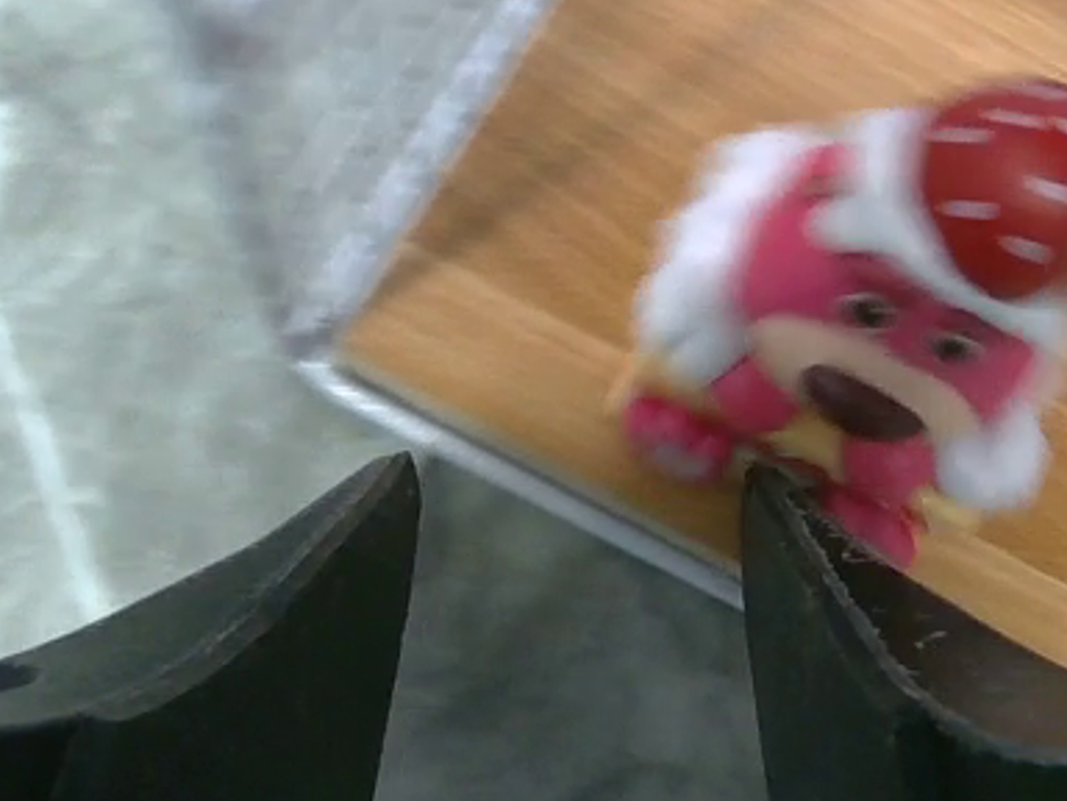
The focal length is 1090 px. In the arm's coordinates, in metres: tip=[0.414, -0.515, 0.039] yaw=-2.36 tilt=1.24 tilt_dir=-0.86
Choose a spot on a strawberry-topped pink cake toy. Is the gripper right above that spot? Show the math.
Strawberry-topped pink cake toy: at (890, 271)
Going straight down, the gripper lands at: (570, 498)
Error right in the picture: about 0.023 m
Error up in the picture: about 0.009 m
Picture right, in the arm's axes = (cos(yaw), sin(yaw)) = (cos(-2.36), sin(-2.36)) = (-0.710, -0.704)
Picture up, in the arm's axes = (-sin(yaw), cos(yaw)) = (0.704, -0.710)
Move = error right * picture right + error up * picture up = 0.023 * (-0.710, -0.704) + 0.009 * (0.704, -0.710) = (-0.010, -0.023) m
Target = tip + move = (0.414, -0.515) + (-0.010, -0.023) = (0.404, -0.538) m
Distance to move = sqrt((-0.010)^2 + (-0.023)^2) = 0.025 m
Lined up (within 0.02 m)? 0.025 >= 0.02, so no
